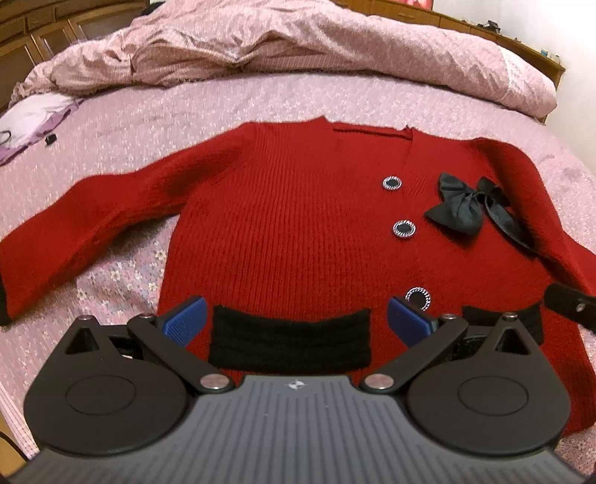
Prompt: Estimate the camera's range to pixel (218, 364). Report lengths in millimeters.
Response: I'd say 183 mm.

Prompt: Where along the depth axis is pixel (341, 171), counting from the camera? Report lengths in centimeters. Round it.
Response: It's about 32 cm away.

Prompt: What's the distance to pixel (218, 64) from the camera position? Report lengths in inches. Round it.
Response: Looks like 23 in.

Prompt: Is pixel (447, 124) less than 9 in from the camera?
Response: nope

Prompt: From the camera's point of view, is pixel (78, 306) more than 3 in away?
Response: yep

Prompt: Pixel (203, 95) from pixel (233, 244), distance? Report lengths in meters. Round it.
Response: Looks like 0.44 m.

